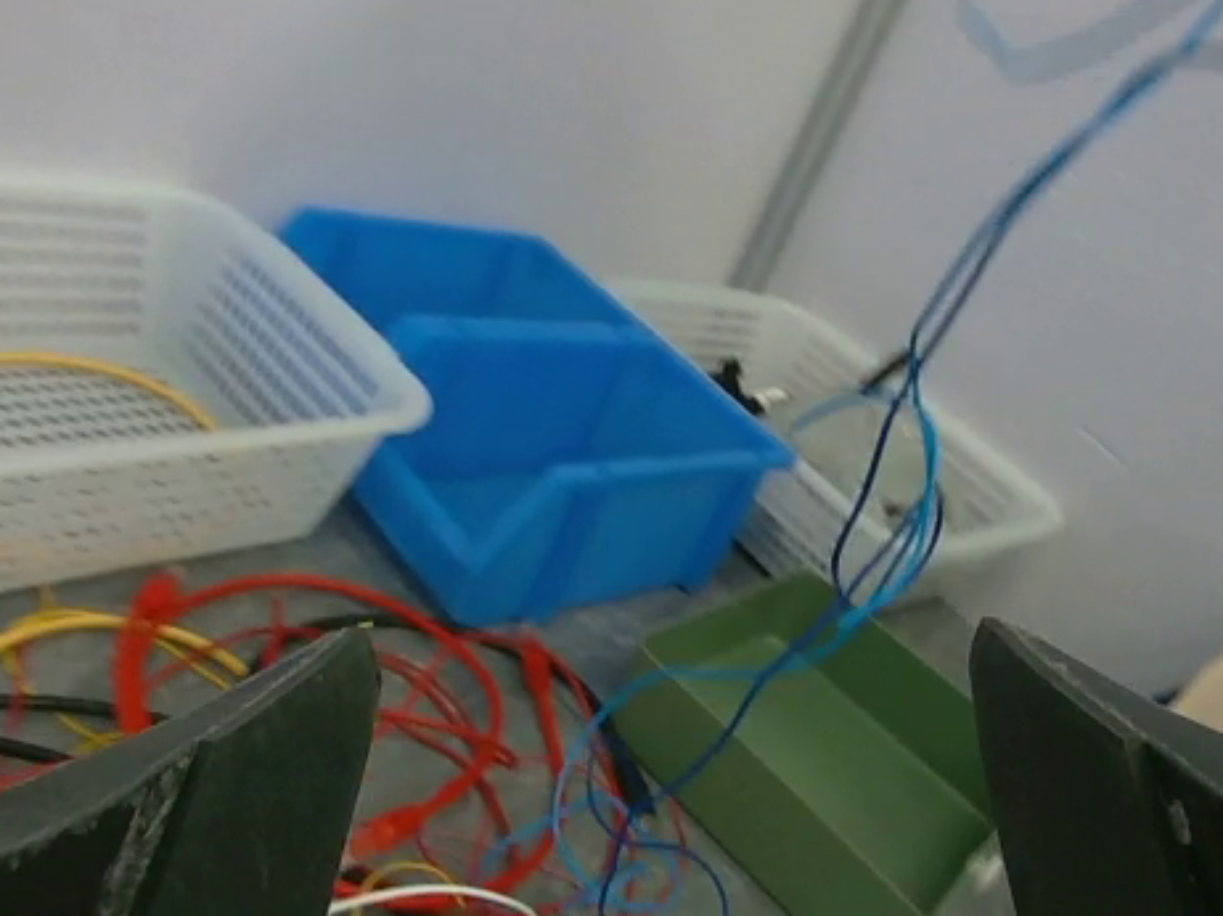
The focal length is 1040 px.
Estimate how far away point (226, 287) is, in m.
0.624
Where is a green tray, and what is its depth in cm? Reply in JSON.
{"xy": [843, 792], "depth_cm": 59.3}
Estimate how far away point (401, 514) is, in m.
0.570
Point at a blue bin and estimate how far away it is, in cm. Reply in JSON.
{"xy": [578, 469], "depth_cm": 53.6}
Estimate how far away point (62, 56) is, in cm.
55.4
